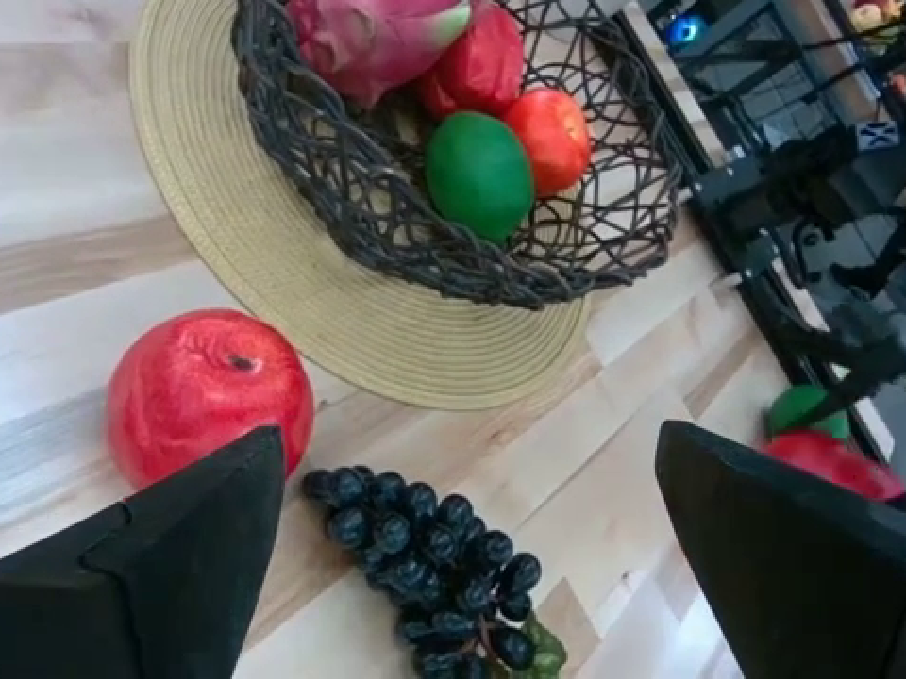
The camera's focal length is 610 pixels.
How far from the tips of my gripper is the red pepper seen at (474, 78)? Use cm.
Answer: Approximately 35.5 cm.
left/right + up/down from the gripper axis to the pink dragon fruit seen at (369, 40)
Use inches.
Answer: Move the gripper 1.5 in to the left and 4.0 in up.
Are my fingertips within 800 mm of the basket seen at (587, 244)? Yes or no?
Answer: Yes.
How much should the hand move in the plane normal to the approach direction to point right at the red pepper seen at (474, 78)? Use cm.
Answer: In the gripper frame, pointing the fingers straight at the red pepper seen at (474, 78) calls for a shift of 2.8 cm to the right and 8.5 cm up.
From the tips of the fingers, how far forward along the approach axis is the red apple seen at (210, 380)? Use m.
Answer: 0.107 m.
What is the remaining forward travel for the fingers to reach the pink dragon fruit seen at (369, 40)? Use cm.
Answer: It's 28.6 cm.
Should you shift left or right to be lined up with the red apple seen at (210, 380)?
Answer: Left, judging by the image.
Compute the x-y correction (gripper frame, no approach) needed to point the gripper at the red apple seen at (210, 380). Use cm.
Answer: The sideways and vertical offset from the gripper's axis to the red apple seen at (210, 380) is 8.5 cm to the left and 3.2 cm down.
